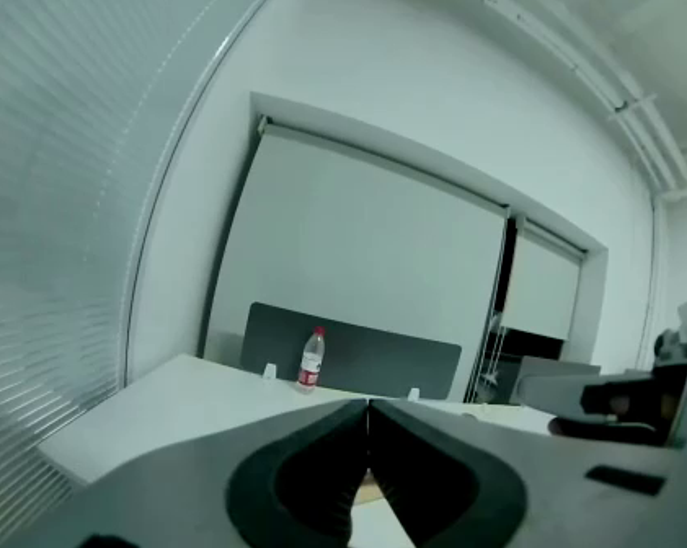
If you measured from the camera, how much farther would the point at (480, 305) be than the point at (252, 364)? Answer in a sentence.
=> Compared with the point at (252, 364), the point at (480, 305) is farther from the lens by 0.305 meters.
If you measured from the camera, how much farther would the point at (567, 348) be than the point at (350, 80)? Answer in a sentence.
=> Compared with the point at (350, 80), the point at (567, 348) is farther from the lens by 0.359 meters.
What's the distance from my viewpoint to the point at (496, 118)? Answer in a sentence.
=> In this image, the depth of the point at (496, 118) is roughly 0.974 meters.
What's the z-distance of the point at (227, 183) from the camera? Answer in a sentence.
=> Relative to the camera, the point at (227, 183) sits at a depth of 0.918 meters.
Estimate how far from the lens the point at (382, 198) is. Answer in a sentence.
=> Measured from the camera, the point at (382, 198) is 1.038 meters away.
